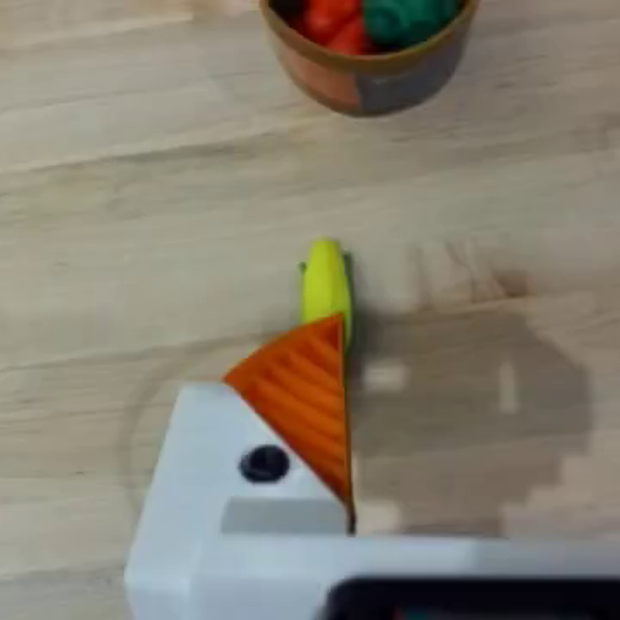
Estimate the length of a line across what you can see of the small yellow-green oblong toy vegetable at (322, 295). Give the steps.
Actual size ≈ 3.2 cm
Endpoints: (302, 295), (352, 295)
Size in the image = 352 - 302 = 50 px
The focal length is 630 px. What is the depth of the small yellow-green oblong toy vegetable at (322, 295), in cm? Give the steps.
Depth = focal length * actual size / size in the image = 630 * 3.2 / 50 = 40.3 cm
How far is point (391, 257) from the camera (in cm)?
42.8
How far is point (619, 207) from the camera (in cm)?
42.3
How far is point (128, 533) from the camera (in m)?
0.421
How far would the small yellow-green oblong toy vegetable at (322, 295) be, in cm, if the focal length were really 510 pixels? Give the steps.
Depth = focal length * actual size / size in the image = 510 * 3.2 / 50 = 32.6 cm
